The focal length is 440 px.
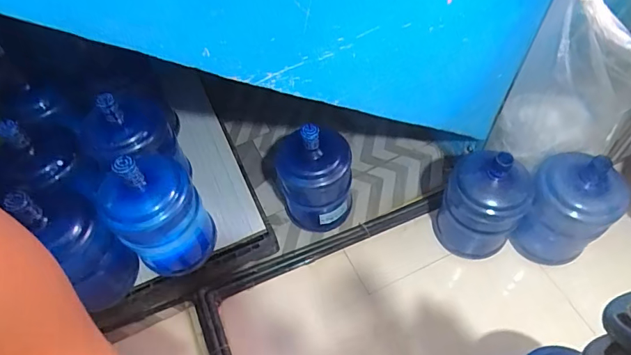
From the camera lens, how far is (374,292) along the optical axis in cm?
151.9

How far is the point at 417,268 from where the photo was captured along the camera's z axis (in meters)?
1.523

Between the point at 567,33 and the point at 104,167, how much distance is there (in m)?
1.263

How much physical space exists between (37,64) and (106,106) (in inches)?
14.17

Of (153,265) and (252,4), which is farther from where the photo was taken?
(153,265)

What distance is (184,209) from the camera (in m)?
1.220

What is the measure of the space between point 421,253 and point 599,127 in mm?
672

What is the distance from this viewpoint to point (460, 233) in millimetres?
1509

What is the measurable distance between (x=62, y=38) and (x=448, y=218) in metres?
1.381

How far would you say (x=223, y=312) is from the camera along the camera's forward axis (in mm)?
1476

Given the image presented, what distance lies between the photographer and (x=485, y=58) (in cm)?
112.5

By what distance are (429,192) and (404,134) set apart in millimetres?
282

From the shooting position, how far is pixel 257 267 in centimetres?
151.7

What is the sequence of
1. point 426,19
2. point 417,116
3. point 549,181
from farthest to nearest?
1. point 549,181
2. point 417,116
3. point 426,19

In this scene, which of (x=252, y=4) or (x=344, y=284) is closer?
(x=252, y=4)

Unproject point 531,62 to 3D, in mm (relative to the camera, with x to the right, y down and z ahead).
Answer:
(596, -318, 1208)

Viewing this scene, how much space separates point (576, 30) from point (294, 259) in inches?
42.37

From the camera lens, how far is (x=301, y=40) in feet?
2.753

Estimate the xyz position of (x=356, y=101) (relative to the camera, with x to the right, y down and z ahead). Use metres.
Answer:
(0.098, -0.183, 1.049)

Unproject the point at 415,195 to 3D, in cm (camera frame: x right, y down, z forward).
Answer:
(38.8, 6.9, 170.2)

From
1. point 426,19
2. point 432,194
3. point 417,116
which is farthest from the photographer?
point 432,194

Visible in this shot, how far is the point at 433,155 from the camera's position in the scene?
5.676 feet
